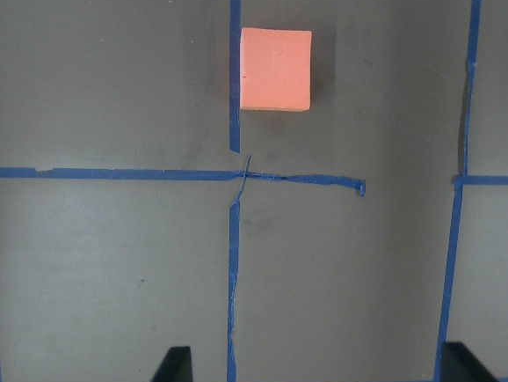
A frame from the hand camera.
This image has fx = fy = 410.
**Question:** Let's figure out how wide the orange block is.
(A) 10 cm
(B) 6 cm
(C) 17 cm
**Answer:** (B)

